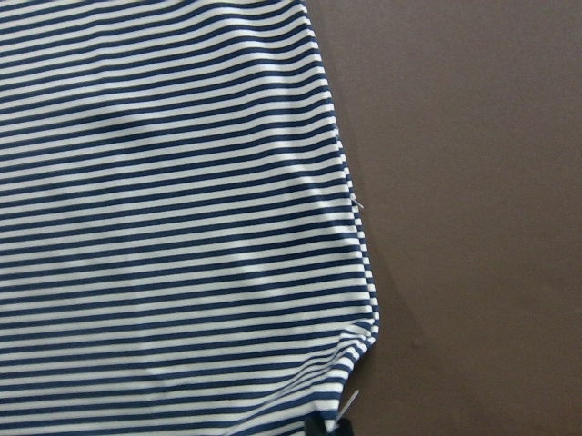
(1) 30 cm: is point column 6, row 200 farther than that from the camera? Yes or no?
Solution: No.
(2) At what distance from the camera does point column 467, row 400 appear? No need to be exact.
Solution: Depth: 19 cm.
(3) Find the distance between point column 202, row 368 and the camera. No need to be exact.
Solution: Looks like 20 cm.
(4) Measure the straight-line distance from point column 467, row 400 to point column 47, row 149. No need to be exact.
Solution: Somewhere around 24 cm.
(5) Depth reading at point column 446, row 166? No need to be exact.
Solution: It's 20 cm away.
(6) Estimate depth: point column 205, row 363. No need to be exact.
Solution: That's 20 cm.
